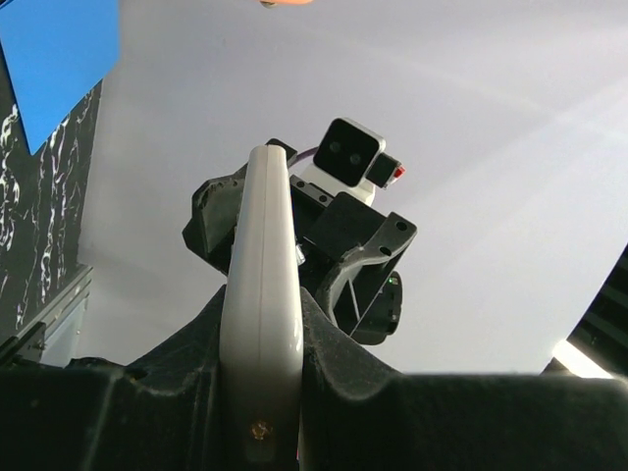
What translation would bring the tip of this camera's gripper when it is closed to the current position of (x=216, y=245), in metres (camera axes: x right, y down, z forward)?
(-0.042, -0.013, 0.108)

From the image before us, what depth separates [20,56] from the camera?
0.362 m

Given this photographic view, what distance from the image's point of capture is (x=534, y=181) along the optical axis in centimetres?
77.8

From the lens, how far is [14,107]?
1.236 feet

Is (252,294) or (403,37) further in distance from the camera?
(403,37)

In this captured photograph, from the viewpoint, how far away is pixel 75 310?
28.55 inches

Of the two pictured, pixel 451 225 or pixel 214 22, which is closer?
pixel 214 22

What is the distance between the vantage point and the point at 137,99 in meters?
0.674

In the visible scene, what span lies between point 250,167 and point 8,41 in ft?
1.095

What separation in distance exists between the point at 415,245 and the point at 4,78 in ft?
2.175

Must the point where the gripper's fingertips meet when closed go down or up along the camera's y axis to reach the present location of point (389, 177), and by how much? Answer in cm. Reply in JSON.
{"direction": "up", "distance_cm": 6.3}

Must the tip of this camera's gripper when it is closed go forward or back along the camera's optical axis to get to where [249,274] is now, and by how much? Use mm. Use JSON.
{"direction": "back", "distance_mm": 53}

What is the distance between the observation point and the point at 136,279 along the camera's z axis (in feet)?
2.539

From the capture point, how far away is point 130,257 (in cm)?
75.9

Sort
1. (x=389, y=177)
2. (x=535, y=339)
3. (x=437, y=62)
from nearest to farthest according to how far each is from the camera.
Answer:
(x=389, y=177) → (x=437, y=62) → (x=535, y=339)

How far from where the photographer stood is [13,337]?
0.501m

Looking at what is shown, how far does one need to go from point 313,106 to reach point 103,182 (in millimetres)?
386

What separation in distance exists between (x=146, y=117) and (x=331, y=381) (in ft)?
2.340

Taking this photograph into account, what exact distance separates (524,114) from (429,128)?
0.519 feet

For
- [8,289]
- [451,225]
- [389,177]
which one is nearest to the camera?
[389,177]

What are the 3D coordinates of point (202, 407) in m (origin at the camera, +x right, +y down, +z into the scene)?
(-0.019, 0.030, 0.072)

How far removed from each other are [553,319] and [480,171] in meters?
0.347

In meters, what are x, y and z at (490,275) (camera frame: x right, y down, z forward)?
(0.328, 0.075, 0.830)

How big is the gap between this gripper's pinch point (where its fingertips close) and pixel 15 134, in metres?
0.388

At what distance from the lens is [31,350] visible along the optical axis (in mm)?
550

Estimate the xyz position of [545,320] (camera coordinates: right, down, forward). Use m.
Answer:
(0.450, 0.166, 0.872)

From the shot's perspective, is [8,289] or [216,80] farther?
[216,80]
